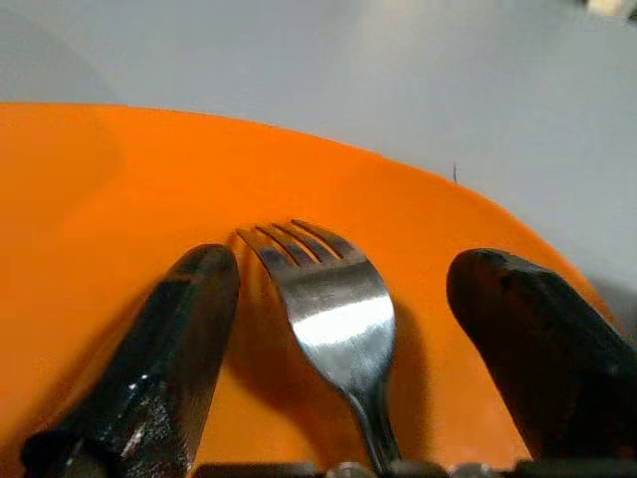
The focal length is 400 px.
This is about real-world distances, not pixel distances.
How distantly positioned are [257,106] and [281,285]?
0.09 metres

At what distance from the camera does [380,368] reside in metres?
0.09

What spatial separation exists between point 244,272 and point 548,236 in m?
0.11

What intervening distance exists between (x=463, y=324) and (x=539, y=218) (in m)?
0.08

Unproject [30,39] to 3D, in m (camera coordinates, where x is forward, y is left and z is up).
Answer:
(0.152, 0.110, 0.076)

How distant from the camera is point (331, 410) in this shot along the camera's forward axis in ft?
0.31

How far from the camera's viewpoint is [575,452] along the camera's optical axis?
6.4 cm

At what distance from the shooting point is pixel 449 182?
14.6cm

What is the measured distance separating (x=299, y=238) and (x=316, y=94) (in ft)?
0.27

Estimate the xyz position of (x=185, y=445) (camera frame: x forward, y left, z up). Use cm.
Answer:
(7.0, 2.3, -3.6)

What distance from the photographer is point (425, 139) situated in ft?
0.54

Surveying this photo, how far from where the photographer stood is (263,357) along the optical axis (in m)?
0.10

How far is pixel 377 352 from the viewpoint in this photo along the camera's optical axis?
0.09 metres

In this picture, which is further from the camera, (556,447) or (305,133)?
(305,133)

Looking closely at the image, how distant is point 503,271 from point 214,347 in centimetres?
6.3

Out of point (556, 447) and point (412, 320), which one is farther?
point (412, 320)

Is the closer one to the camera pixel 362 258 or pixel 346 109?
pixel 362 258

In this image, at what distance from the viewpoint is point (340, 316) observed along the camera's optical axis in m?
0.10

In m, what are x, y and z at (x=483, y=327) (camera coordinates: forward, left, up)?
(0.090, -0.038, -0.020)

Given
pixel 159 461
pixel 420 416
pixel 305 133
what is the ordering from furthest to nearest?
pixel 305 133 → pixel 420 416 → pixel 159 461

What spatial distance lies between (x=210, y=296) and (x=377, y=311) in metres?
0.04

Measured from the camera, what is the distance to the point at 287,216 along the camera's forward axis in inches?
5.02

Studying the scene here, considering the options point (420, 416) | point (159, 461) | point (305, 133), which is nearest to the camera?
point (159, 461)
